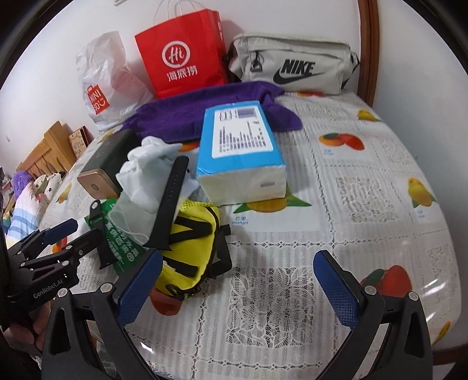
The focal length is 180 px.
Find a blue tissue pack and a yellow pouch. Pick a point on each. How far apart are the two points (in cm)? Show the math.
Blue tissue pack: pixel (241, 167), depth: about 16.9 cm
Yellow pouch: pixel (197, 239), depth: about 17.2 cm
Difference in the image plane: about 8.2 cm
Depth difference = 17.2 - 16.9 = 0.3 cm
Straight-line distance = sqrt(difference in the image plane^2 + depth difference^2) = sqrt(8.2^2 + 0.3^2) = 8.2 cm
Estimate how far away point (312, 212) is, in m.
0.19
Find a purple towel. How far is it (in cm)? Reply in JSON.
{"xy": [174, 119], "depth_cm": 38.5}
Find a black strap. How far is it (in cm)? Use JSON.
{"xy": [223, 265], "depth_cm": 13.1}
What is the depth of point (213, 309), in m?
0.14
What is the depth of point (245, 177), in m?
0.18
